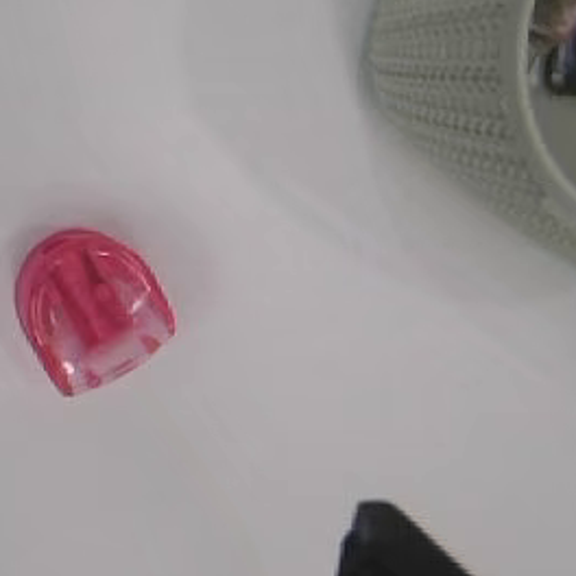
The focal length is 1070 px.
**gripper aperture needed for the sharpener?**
Approx. 0.037 metres.

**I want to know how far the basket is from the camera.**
Approx. 0.229 metres.

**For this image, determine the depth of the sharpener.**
Approx. 0.277 metres.

